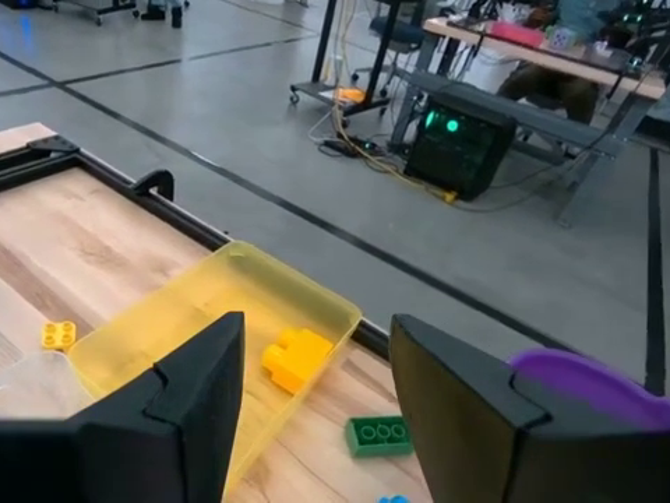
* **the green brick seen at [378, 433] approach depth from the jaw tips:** 255 mm
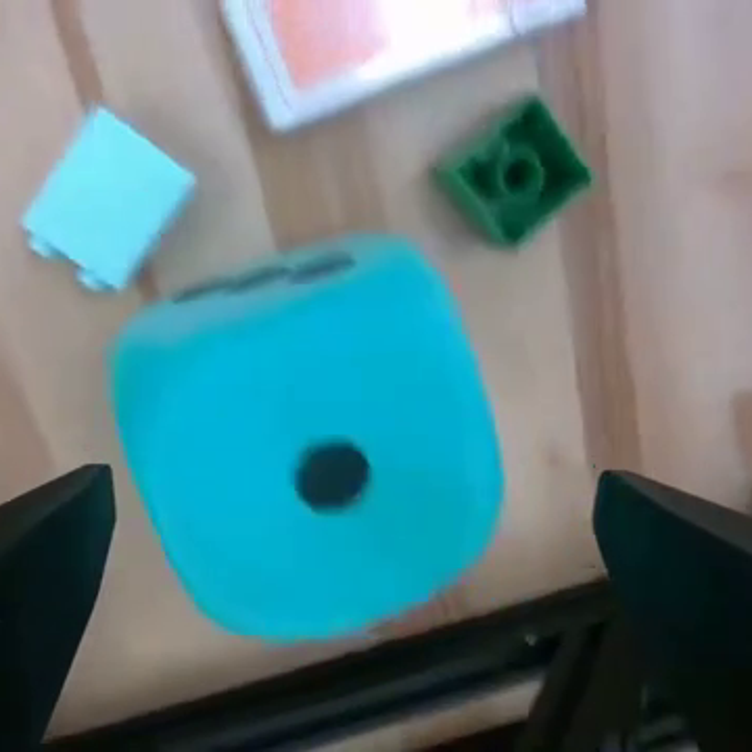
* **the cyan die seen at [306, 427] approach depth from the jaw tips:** 33 mm
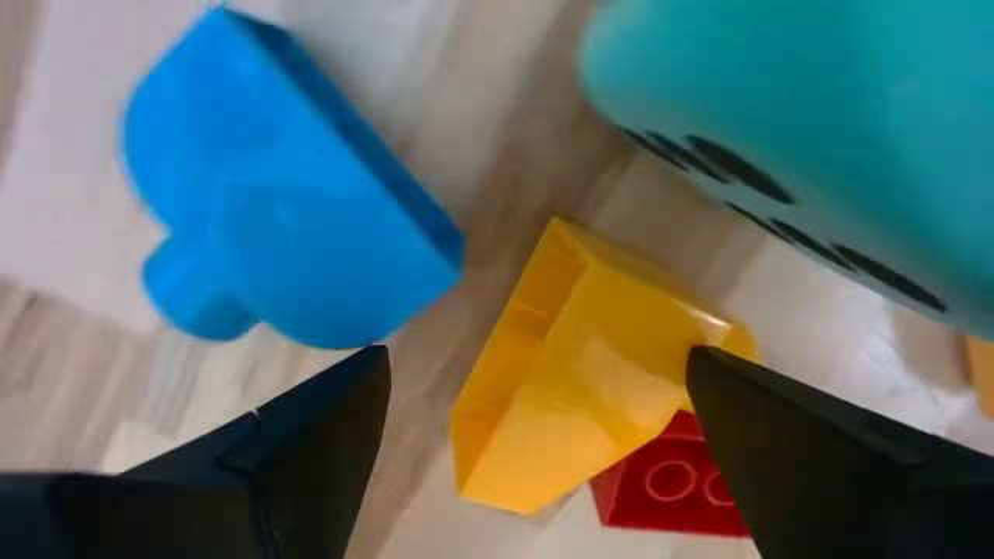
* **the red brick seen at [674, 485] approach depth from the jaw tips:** 9 mm
